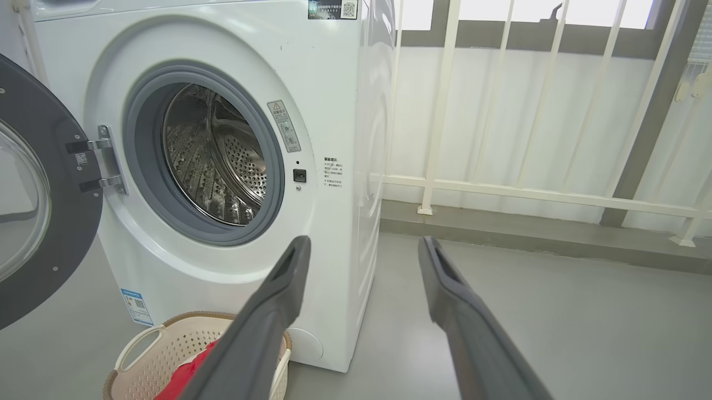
How far apart, point to point, are the point at [543, 82] and the pale railing near [545, 92], in mm? Roughly is fine.
Answer: 44 millimetres
Distance from camera: which is greater, the point at [371, 151] or the pale railing near [545, 92]?
Answer: the pale railing near [545, 92]
For this image, is the point at [547, 359] less than 300 millimetres away from the camera? Write 1 for yes and 0 for no.
Answer: 0
Distance of the point at [543, 82] from the lens, in mm? Roughly is fine.
Answer: 1055 millimetres
How far from the camera would you say the point at [647, 295] is, in mm? Roughly is fine.
Answer: 878 millimetres
How far is the point at [228, 176] from me, looking through this camera, in mm? Roughly is fine.
Answer: 830 millimetres
If I drew a straight line from the point at [547, 359] to the point at [458, 83], how long would it be, in mm? Roughly is fine.
Answer: 998 millimetres
What's the distance to the point at [392, 291] from the camera position, in mm? Roughly is fine.
Answer: 869 millimetres
